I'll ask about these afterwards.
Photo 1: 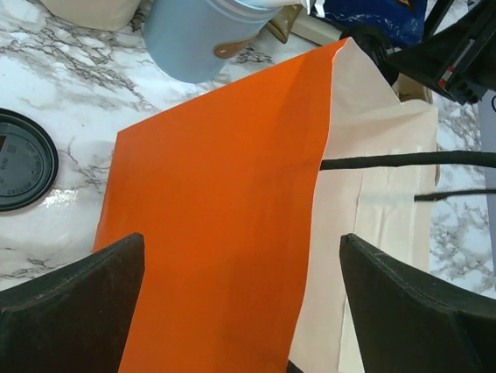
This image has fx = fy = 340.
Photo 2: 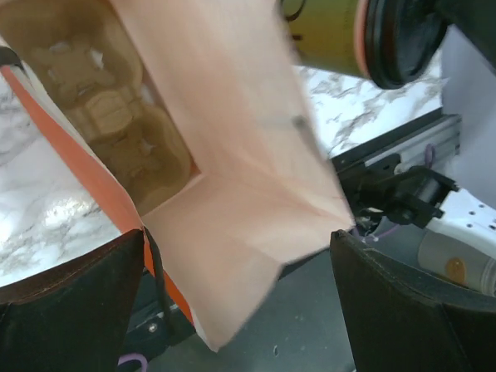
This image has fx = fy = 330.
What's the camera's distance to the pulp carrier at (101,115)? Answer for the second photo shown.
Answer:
30.6 cm
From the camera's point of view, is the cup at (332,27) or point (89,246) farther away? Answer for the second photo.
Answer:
Point (89,246)
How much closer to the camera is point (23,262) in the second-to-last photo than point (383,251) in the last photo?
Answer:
34.5 cm
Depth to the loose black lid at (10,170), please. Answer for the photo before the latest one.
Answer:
32.1 cm
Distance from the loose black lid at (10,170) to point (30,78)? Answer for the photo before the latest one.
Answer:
9.5 cm
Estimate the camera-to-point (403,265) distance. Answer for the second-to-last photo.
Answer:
10.2 cm
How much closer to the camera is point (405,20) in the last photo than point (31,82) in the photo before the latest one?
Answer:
14.8 cm
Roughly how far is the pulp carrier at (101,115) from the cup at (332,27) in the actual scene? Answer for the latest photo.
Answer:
21.7 cm
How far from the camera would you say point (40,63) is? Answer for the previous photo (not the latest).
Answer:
35.3 cm
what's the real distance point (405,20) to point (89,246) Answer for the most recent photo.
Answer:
37.4 cm
